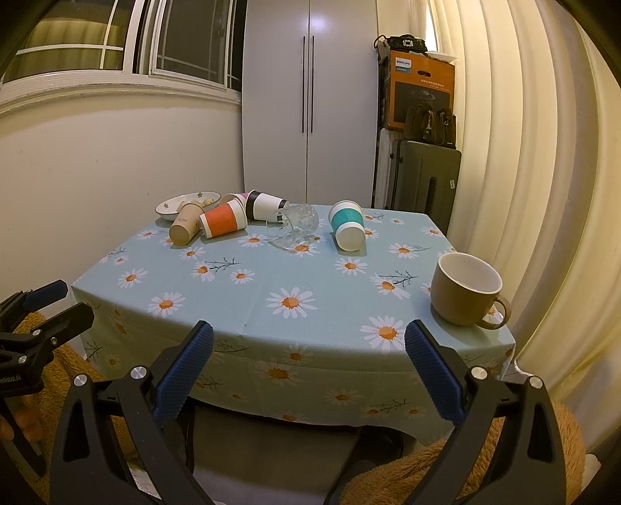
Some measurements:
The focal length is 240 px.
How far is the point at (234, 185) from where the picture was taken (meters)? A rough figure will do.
1.71 m.
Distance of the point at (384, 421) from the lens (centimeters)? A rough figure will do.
32 cm.
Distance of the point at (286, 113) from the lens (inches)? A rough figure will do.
59 in.
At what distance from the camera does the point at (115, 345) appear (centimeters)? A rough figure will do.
34 cm.
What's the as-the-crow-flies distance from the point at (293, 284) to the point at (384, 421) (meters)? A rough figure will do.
0.28 m.
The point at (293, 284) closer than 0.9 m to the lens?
Yes.
